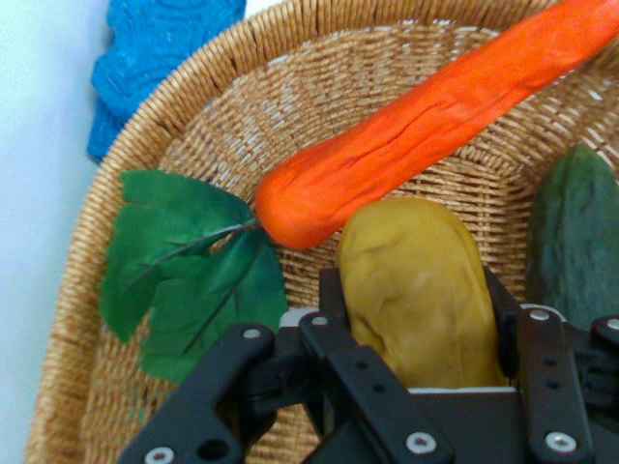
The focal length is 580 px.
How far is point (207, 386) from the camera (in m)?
0.118
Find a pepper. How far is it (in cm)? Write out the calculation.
Position in the image: (409, 263)
Endpoints: (347, 310), (485, 285)
Size in the image = sqrt((485 - 347)^2 + (310 - 285)^2) = 140 px
Physical size: about 3.9 cm
Depth = focal length * physical size / size in the image = 580 * 3.9 / 140 = 16.2 cm
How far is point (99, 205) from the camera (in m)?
0.238
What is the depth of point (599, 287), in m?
0.231
